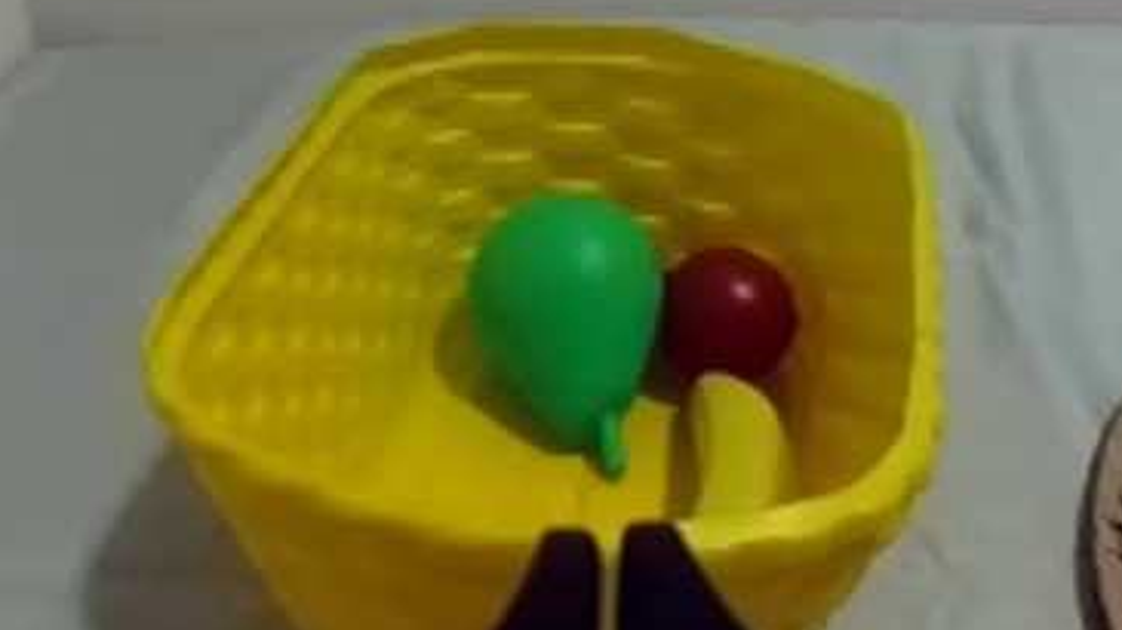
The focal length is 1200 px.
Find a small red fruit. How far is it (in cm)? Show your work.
Location: (726, 308)
Edges: (665, 309), (797, 316)
Span in the image = √((797 − 665)² + (316 − 309)²) = 132 px
Real span ≈ 4.4 cm
Depth = focal length × real span ÷ span in the image = 1200 × 4.4 ÷ 132 = 40.0 cm
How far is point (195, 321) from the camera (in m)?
0.293
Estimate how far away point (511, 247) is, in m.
0.374
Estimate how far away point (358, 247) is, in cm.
38.6
